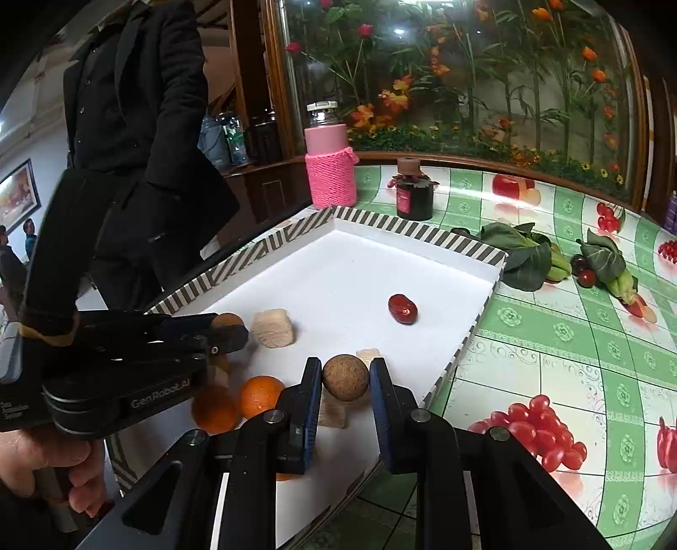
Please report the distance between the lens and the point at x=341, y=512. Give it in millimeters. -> 103 millimeters
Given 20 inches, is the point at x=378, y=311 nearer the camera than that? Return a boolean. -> true
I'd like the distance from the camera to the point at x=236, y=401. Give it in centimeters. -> 16.0 centimeters
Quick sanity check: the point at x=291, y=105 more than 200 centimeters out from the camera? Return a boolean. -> false
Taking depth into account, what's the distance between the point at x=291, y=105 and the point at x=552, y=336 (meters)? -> 1.405 meters
